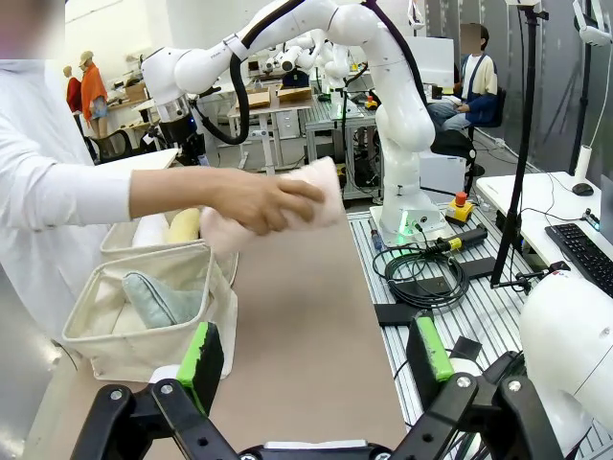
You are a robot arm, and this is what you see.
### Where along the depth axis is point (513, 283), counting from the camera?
~0.75 m

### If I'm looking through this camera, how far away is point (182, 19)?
~3.66 m

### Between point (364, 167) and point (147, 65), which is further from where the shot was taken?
Point (364, 167)

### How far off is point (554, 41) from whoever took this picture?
~2.11 m

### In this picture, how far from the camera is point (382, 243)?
~1.05 m

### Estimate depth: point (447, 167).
~2.31 m

